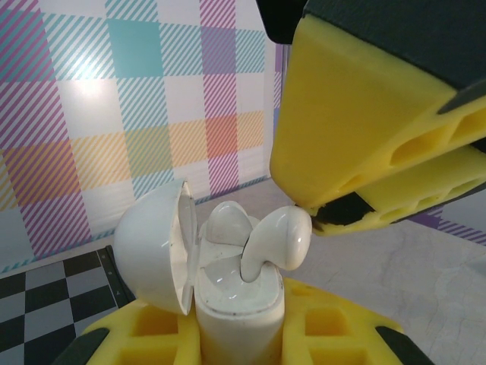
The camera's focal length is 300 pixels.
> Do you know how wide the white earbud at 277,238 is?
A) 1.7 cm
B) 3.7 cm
A) 1.7 cm
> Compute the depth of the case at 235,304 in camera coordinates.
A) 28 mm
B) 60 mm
B) 60 mm
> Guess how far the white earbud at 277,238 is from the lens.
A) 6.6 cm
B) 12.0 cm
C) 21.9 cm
A) 6.6 cm
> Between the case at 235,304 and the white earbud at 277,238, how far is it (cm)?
1.7 cm
